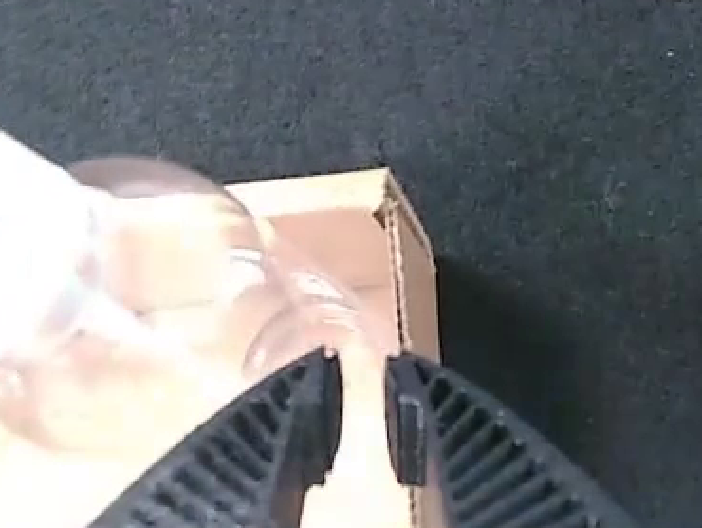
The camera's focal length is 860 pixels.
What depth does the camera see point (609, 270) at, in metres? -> 0.183
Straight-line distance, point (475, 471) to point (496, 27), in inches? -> 5.2
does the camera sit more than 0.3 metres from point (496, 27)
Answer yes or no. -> No.
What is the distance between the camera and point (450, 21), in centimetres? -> 21.0
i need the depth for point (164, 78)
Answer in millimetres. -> 230
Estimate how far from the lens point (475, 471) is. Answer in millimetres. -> 103
